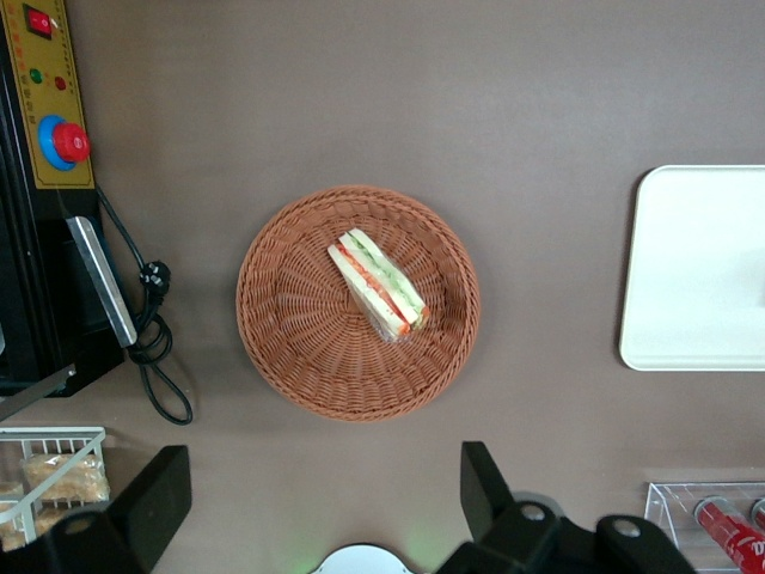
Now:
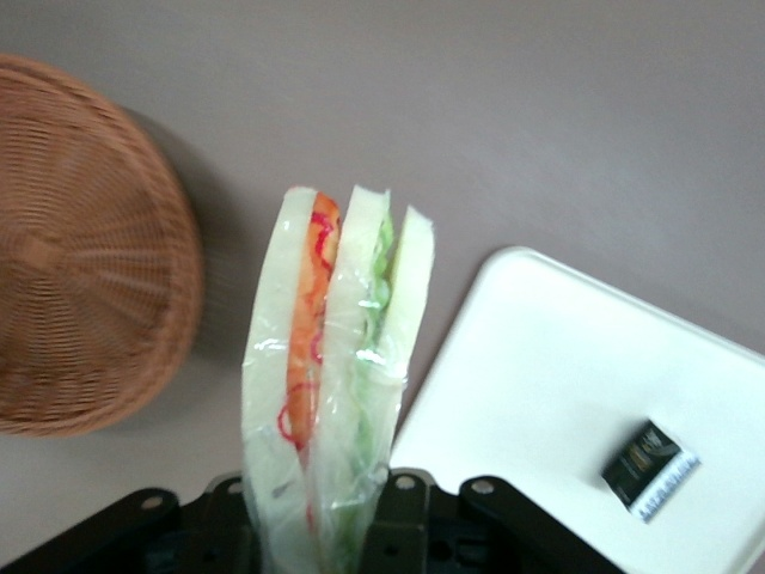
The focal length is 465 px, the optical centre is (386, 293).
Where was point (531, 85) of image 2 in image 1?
[623, 62]
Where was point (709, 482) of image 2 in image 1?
out of view
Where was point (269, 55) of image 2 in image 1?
[451, 121]
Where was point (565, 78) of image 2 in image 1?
[644, 46]
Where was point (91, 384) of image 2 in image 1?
[415, 374]
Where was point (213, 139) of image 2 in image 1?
[434, 188]
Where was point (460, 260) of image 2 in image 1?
[618, 193]
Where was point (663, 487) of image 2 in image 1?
out of view
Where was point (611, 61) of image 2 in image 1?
[671, 21]
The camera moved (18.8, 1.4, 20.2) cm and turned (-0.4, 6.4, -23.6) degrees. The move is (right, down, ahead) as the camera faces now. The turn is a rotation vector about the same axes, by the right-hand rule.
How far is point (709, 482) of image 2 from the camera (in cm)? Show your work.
Same point in image 1: out of view, so can't triangulate
Depth by eye ≈ 44.8 cm
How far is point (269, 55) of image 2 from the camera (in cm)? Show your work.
Same point in image 1: (451, 121)
Lens distortion: small
Without the rotation = (451, 121) rotated by (0.4, -6.4, 23.6) degrees = (463, 150)
Shift in x = 463 - 269 = 194 px
Pixels from centre = 463 - 386 = 77 px
Depth = (focal length · move right - pixels from centre · move ahead) / shift = (465 · 18.8 - 77 · 20.2) / 194 = (8742 - 1555.4) / 194 = 7186.6 / 194 = 37.0 cm
